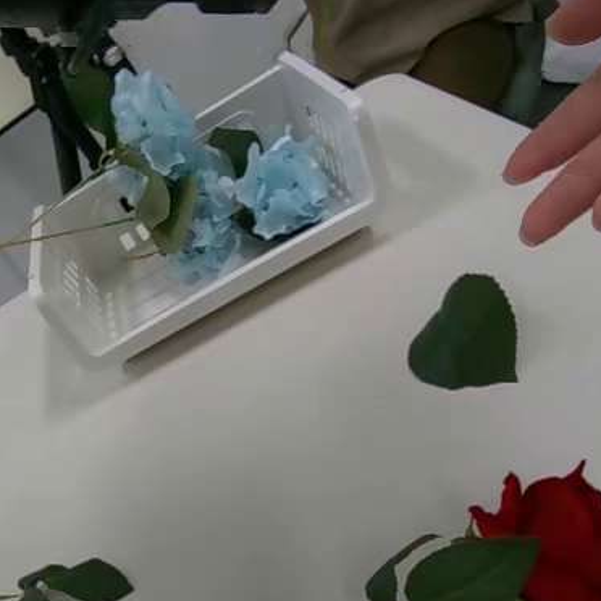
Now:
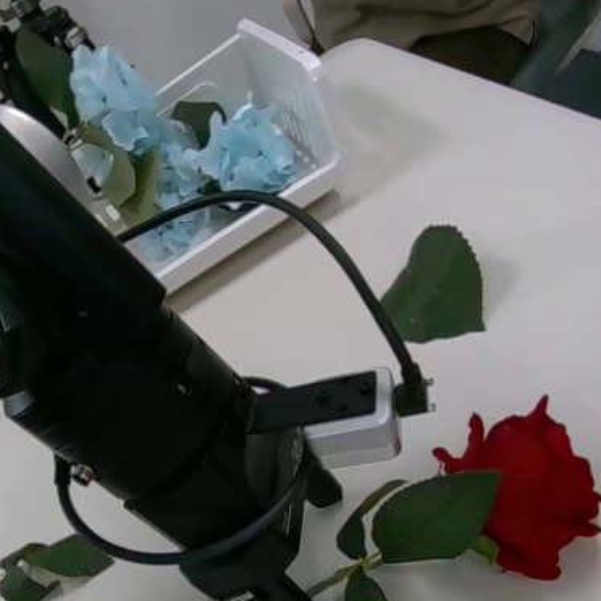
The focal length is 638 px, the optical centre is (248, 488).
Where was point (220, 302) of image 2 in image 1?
[249, 331]
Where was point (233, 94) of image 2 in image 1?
[270, 124]
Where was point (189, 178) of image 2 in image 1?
[223, 205]
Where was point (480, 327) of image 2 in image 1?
[513, 377]
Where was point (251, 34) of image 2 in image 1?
[291, 67]
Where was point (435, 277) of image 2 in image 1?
[470, 324]
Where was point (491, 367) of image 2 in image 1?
[524, 420]
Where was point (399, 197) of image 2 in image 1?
[433, 238]
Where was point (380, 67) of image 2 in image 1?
[416, 104]
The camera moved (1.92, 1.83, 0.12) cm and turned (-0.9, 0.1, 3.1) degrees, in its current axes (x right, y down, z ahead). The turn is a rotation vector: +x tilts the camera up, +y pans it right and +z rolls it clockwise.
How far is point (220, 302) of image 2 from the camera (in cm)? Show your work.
In image 1: (249, 331)
Lens distortion: small
Without the rotation = (249, 331) rotated by (0.9, -0.1, -3.1) degrees = (239, 321)
Parallax in x = 239 - 220 = 19 px
Pixels from centre = 239 - 248 = -9 px
Depth = (focal length * move right - pixels from centre * move ahead) / parallax = (638 * 1.92 - (-9) * 0.12) / 19 = (1224.96 - (-1.08)) / 19 = 1226.04 / 19 = 64.5 cm
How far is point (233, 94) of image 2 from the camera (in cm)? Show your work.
In image 1: (270, 124)
Lens distortion: small
Without the rotation = (270, 124) rotated by (0.9, -0.1, -3.1) degrees = (249, 110)
Parallax in x = 249 - 233 = 16 px
Pixels from centre = 249 - 248 = 1 px
Depth = (focal length * move right - pixels from centre * move ahead) / parallax = (638 * 1.92 - 1 * 0.12) / 16 = (1224.96 - 0.12) / 16 = 1224.84 / 16 = 76.6 cm
